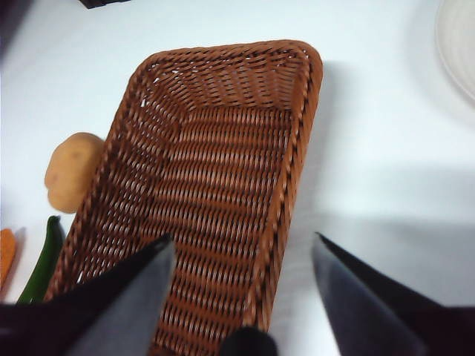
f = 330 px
(1) The brown wicker basket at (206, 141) sideways from the fingers: how far?
Solution: 3.8 centimetres left
(2) gripper-frame offset to the white plate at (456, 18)?
Solution: 17.4 centimetres right, 9.5 centimetres up and 19.8 centimetres forward
(3) Align with the potato at (75, 159): left or right?
Solution: left
(4) Depth reading at the potato at (75, 159)?
Solution: 34.8 centimetres
(5) the depth at the brown wicker basket?
Solution: 34.2 centimetres
